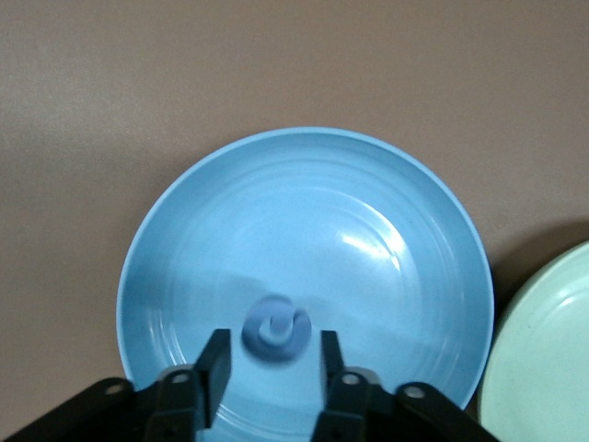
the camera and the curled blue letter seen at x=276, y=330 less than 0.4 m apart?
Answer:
yes
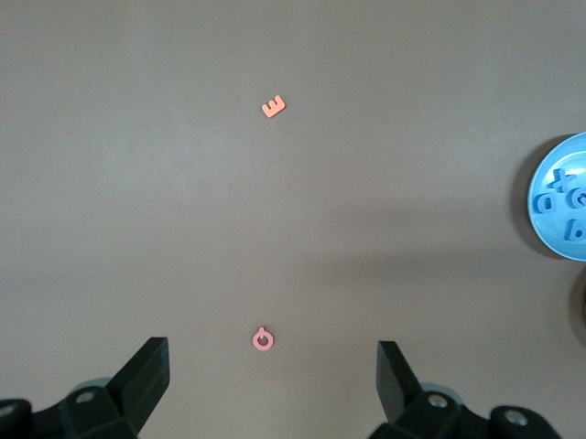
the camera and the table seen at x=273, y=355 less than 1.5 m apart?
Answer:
yes
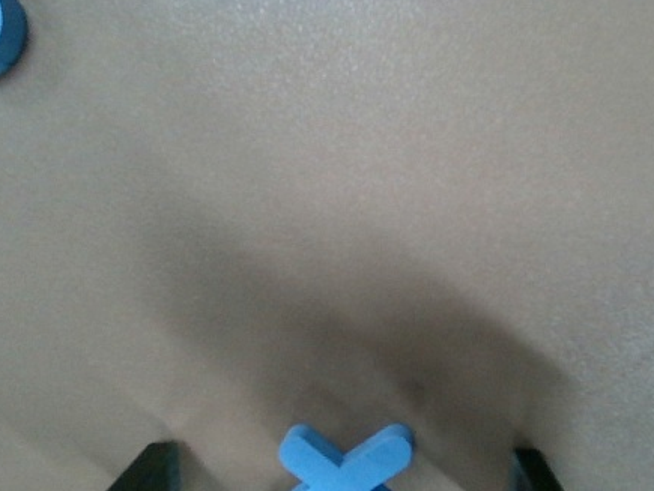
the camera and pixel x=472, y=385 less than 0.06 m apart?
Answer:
no
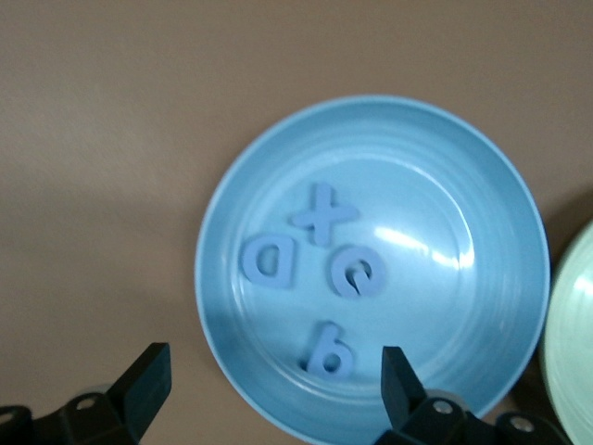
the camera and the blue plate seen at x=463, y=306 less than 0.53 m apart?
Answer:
yes
